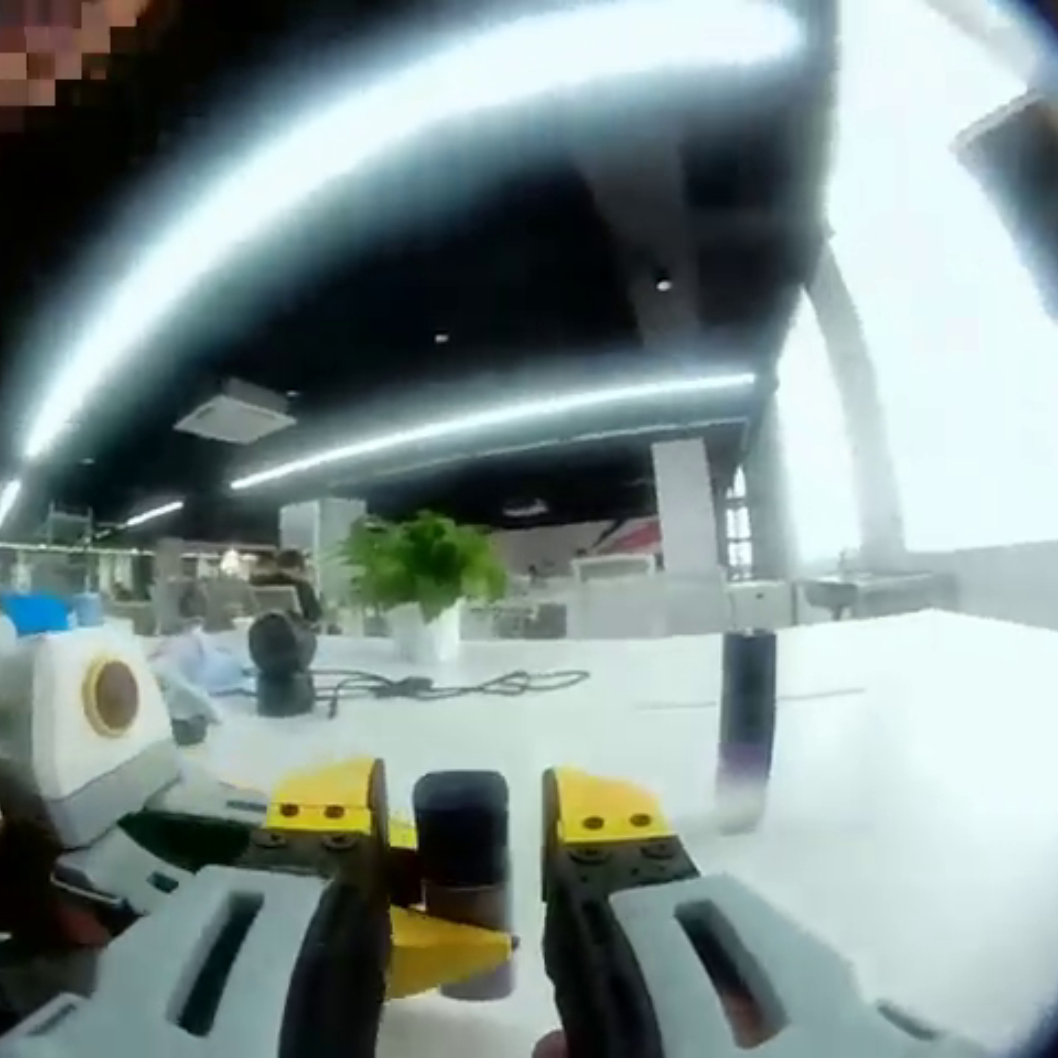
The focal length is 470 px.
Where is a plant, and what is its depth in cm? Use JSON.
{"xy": [428, 560], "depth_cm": 90.4}
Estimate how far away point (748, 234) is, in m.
1.953
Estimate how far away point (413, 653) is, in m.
0.944
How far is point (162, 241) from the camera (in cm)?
162.4
